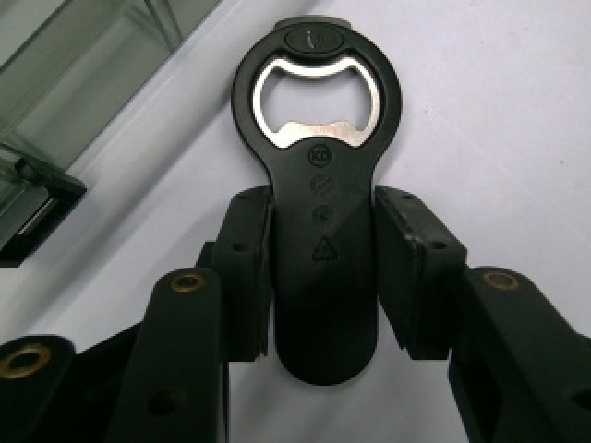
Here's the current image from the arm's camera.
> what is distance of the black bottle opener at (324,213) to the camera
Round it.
0.09 m.
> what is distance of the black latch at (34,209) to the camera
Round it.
0.09 m.
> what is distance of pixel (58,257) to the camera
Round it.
0.11 m.
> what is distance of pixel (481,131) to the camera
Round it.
0.11 m.
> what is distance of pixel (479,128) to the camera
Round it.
0.11 m.
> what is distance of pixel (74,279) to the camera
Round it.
0.11 m.
